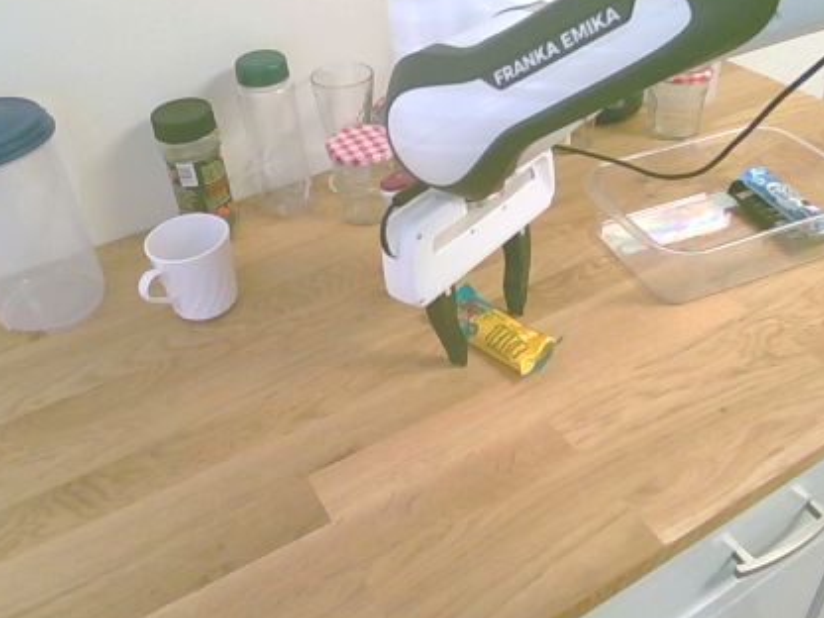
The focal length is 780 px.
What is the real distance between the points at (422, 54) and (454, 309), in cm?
26.7
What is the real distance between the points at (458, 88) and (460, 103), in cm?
0.9
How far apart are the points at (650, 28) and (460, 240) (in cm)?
30.1
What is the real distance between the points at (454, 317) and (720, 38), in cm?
37.2
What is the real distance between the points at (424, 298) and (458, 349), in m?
0.093
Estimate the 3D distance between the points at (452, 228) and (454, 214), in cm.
1.3
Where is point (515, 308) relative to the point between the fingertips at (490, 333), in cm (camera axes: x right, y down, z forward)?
2.7, -2.3, 1.8
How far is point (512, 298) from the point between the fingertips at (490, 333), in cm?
4.3
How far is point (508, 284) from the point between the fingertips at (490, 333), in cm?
5.1
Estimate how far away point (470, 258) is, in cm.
65.8
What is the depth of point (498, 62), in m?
0.422
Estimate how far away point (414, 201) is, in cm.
61.1
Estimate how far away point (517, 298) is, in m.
0.752
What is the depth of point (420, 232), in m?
0.602
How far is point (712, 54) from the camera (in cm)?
36.5
